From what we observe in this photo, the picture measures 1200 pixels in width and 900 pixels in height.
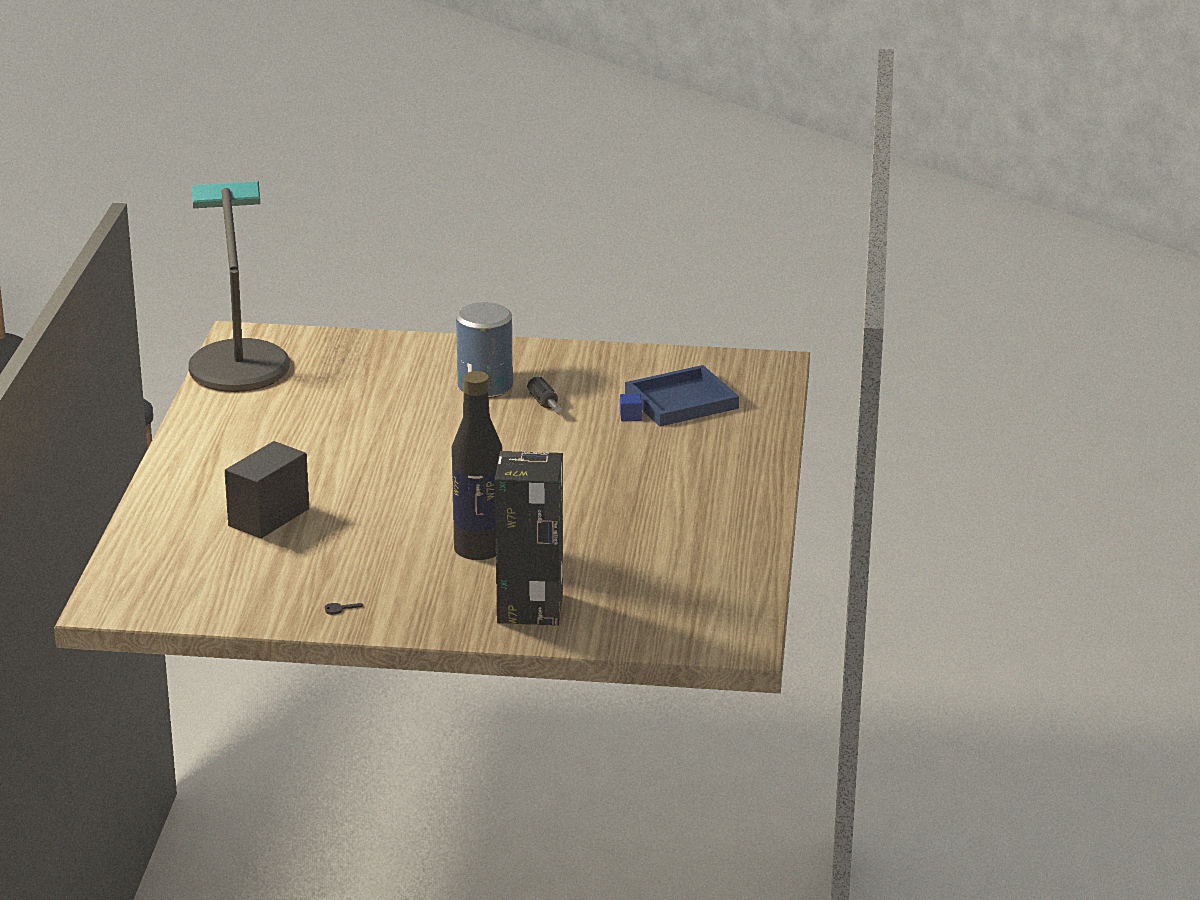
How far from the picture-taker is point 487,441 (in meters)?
3.22

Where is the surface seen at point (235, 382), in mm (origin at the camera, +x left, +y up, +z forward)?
(485, 90, 3655)

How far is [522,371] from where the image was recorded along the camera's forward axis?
12.206 ft

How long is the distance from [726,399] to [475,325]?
0.34m

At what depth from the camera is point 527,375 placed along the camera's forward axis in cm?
371.0

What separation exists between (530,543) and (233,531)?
0.44 m

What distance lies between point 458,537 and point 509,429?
32.4cm

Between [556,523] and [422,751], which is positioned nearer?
[556,523]

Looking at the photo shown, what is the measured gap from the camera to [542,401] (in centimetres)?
361.4

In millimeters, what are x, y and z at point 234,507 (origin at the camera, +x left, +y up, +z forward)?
(443, -70, 3332)

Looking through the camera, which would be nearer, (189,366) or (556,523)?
(556,523)

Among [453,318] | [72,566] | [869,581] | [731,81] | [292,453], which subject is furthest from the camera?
[731,81]

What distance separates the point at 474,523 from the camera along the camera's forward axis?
326.1 centimetres

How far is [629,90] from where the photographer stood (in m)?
6.90

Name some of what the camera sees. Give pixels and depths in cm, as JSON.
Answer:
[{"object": "bottle", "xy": [475, 472], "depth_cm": 322.8}, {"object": "screwdriver", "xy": [544, 394], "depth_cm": 361.3}]

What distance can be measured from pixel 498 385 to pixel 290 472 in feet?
1.33

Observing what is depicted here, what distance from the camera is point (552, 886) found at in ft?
13.37

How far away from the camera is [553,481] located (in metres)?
3.07
